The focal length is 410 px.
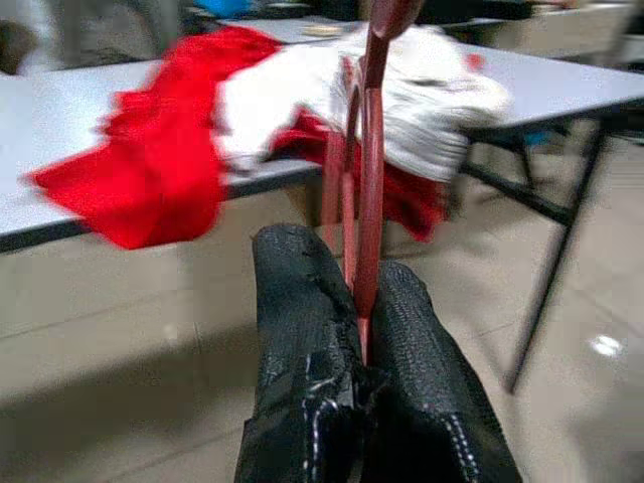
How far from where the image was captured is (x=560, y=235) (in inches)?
30.24

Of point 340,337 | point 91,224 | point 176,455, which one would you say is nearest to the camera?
point 340,337

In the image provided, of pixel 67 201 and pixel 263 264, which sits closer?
pixel 263 264

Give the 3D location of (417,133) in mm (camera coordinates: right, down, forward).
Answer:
(86, -95, 364)

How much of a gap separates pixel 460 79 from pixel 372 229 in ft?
1.276

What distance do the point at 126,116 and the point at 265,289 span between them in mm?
455

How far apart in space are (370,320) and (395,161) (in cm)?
31.4

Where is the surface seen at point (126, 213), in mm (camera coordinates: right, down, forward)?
(-153, -21, 325)

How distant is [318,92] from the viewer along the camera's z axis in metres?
0.403

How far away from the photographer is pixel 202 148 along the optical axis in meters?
0.356

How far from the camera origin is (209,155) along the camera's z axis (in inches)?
13.78

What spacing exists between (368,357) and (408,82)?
376 mm

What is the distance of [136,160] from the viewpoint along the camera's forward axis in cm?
36.9

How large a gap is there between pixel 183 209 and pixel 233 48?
27.8 centimetres

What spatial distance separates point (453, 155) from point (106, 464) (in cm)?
92.3

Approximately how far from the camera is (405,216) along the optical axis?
1.352 feet

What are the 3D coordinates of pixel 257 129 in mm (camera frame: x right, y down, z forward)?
(-56, -98, 365)

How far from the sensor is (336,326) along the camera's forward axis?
63mm

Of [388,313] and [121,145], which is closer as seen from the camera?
[388,313]

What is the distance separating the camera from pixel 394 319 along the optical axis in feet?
0.232

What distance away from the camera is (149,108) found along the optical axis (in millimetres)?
456

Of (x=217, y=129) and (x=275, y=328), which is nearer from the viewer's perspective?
(x=275, y=328)

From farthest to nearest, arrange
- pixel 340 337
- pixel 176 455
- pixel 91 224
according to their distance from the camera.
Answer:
1. pixel 176 455
2. pixel 91 224
3. pixel 340 337
